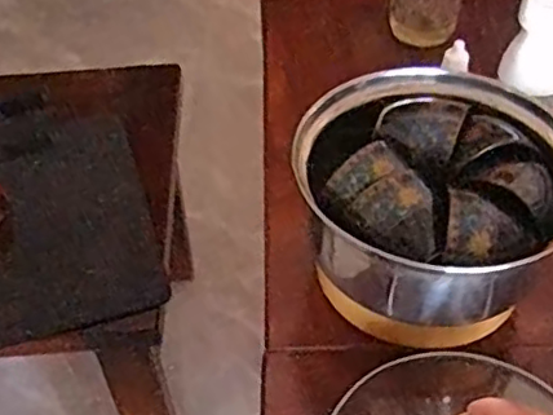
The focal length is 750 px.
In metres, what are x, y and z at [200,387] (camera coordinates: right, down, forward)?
(-0.121, 0.287, 1.181)

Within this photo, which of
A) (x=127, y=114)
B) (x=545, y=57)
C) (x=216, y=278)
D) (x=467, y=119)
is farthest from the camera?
(x=216, y=278)

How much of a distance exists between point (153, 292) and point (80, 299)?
0.252 ft

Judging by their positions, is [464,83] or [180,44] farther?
[180,44]

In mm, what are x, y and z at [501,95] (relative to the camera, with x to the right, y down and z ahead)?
(138, -69, 461)

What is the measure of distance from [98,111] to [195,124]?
610 mm

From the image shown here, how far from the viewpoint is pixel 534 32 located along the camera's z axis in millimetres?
516

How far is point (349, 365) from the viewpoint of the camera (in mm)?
425

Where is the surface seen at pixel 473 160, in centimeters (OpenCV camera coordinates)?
(11.1, -2.6, 42.1)

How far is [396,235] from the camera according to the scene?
393 mm

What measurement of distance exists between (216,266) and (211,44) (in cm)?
64.0

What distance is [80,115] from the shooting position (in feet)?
3.50

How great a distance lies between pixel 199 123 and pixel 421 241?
132.2cm

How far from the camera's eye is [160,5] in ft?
6.41

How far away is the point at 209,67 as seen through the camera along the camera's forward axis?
173.8cm

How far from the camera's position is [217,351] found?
4.026 feet

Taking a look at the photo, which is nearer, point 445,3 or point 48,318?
point 445,3

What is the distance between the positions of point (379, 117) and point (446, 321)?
13.6 centimetres

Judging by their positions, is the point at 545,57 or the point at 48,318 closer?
the point at 545,57

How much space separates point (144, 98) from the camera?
103.6 cm

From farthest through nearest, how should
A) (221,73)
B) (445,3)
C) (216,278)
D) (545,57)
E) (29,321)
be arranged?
(221,73) > (216,278) > (29,321) > (445,3) > (545,57)

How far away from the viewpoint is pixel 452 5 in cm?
63.7

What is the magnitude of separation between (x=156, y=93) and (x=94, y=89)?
0.12 metres
